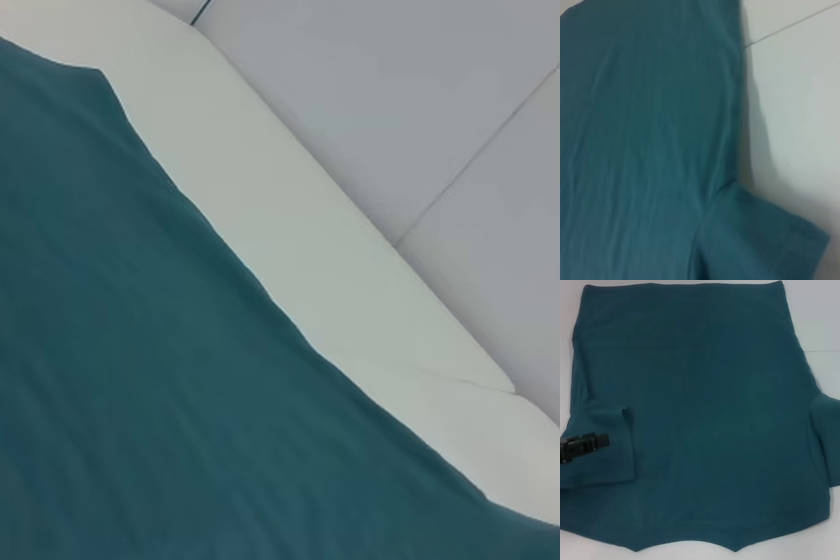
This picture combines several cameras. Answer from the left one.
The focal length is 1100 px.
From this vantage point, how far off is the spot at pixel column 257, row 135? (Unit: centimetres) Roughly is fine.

~105cm

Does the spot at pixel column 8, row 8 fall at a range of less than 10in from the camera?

No

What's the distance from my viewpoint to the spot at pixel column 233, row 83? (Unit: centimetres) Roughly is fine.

~116cm

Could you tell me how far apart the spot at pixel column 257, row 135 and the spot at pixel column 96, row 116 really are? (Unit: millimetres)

~327mm

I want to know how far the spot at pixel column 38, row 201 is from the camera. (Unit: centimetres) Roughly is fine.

~57cm

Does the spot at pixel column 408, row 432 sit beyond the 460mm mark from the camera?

Yes

